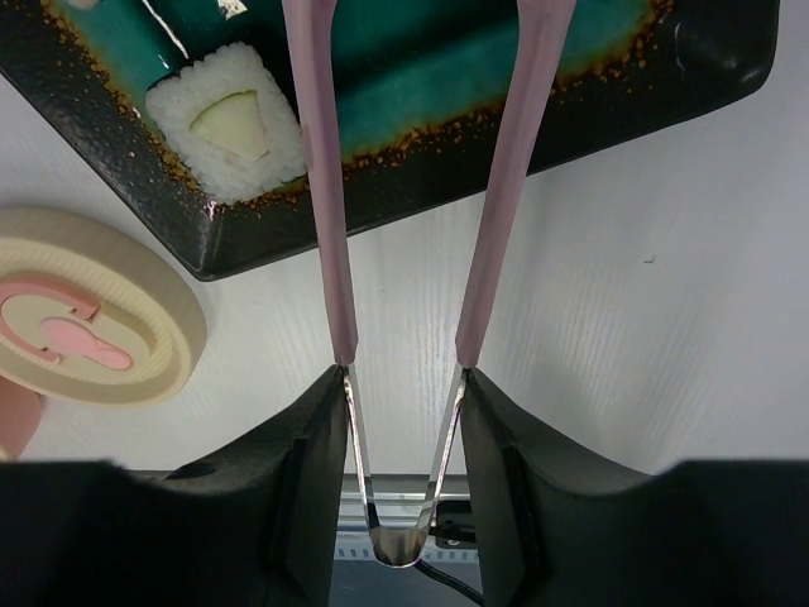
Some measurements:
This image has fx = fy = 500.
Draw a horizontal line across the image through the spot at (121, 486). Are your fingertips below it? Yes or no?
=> no
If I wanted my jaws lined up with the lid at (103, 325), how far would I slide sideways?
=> left 13.9 centimetres
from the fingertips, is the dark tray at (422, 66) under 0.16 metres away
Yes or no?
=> yes
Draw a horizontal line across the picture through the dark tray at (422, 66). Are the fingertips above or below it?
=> below
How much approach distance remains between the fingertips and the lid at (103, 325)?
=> ~5.9 centimetres
